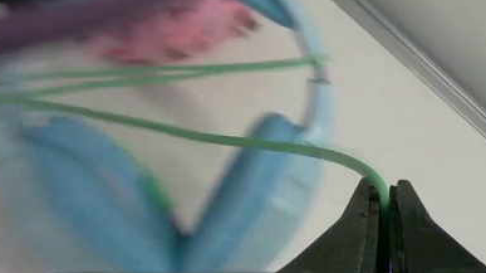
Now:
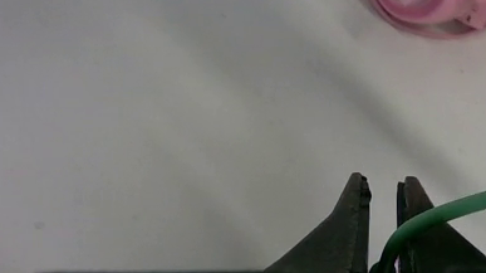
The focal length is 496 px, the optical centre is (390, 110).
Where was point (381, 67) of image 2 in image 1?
[101, 104]
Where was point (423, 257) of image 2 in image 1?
on the gripper
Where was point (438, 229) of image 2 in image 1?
on the gripper
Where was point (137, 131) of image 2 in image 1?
out of view
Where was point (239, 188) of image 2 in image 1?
out of view
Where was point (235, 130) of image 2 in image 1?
out of view
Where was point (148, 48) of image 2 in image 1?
out of view
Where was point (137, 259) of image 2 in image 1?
out of view
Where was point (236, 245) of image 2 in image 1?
out of view
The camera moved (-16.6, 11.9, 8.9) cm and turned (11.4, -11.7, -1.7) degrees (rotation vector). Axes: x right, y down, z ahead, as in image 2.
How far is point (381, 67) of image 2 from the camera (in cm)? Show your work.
In image 1: (101, 104)
Lens distortion: small
Without the rotation = (101, 104) rotated by (-11.4, 11.7, 1.7) degrees = (220, 194)
Shift in x = 220 - 381 = -161 px
Pixels from centre = 220 - 390 = -170 px
Depth = (focal length * move right - pixels from centre * move ahead) / shift = (496 * (-16.6) - (-170) * 8.9) / (-161) = (-8233.6 - (-1513)) / (-161) = -6720.6 / (-161) = 41.7 cm
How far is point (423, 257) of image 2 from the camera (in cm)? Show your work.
In image 1: it moves with the camera, so can't triangulate
Estimated depth ~ 8.4 cm
